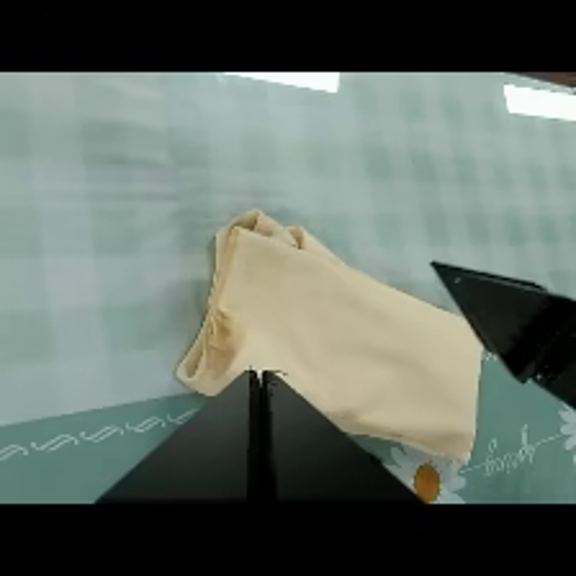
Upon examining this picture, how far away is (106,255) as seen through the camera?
47.9cm

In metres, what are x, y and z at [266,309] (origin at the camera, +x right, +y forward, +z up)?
(-0.002, 0.543, -0.010)

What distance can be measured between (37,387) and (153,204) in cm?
17.4

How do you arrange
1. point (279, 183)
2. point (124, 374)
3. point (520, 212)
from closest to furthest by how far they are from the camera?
1. point (124, 374)
2. point (279, 183)
3. point (520, 212)

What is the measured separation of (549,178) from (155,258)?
24.04 inches

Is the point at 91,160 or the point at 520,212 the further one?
the point at 520,212

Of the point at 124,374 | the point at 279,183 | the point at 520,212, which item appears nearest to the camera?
the point at 124,374

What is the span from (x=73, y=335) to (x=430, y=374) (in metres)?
0.34

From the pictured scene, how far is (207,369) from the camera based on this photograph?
50.1cm

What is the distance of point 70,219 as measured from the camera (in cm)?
46.9

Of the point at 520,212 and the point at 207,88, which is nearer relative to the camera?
the point at 207,88

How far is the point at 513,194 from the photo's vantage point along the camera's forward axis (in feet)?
2.62

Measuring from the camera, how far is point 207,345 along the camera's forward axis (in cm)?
50.4

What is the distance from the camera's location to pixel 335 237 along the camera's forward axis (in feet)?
2.02

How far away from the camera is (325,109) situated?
2.106 ft

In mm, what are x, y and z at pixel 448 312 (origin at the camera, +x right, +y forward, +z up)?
(188, 644, -15)

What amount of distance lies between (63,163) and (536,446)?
0.60 metres

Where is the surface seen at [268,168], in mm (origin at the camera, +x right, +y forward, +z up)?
(0, 585, 123)

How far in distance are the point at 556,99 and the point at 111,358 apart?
2.562 feet

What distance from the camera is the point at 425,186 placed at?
2.317 ft

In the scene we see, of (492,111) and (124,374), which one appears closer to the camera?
(124,374)

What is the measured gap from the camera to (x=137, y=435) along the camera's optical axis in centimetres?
46.2

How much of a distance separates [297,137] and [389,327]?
0.684 feet
